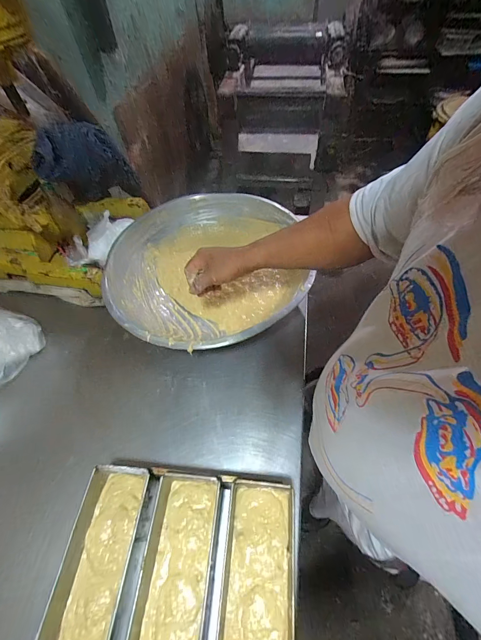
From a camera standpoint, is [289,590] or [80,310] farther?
[80,310]

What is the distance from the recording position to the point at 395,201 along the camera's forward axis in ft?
1.175

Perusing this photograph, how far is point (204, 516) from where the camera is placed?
1.501 feet

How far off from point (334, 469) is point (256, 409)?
0.866 ft

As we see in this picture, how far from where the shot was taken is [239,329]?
685 mm

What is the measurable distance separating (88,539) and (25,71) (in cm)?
103.6

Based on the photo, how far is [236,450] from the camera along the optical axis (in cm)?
54.7

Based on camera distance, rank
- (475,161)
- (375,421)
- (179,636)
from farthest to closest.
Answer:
(179,636) > (375,421) > (475,161)

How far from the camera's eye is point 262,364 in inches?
26.07

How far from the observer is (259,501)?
47.0cm

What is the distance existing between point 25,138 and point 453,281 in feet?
3.071

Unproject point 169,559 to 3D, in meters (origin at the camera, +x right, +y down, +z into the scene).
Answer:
(-0.105, 0.355, 0.429)

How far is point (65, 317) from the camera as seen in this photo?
0.778 metres

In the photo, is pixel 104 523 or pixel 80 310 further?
pixel 80 310

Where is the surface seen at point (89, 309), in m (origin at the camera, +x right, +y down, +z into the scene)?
(-0.413, -0.028, 0.793)

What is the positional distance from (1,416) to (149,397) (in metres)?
0.339

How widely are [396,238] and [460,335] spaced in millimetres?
230

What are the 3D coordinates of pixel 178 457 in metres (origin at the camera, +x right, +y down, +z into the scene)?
(-0.115, 0.258, 0.543)

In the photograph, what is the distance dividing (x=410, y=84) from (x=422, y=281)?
0.477 meters

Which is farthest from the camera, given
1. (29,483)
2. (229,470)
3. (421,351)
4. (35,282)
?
(35,282)

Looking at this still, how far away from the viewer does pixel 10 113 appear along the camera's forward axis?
678 mm

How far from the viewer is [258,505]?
1.530ft

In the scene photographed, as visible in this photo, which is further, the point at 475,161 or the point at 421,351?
the point at 421,351
